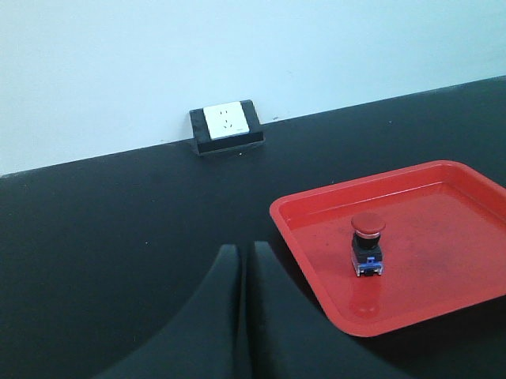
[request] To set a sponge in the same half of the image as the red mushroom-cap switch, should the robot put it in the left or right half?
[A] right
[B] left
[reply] A
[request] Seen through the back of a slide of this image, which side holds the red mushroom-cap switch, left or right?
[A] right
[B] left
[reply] B
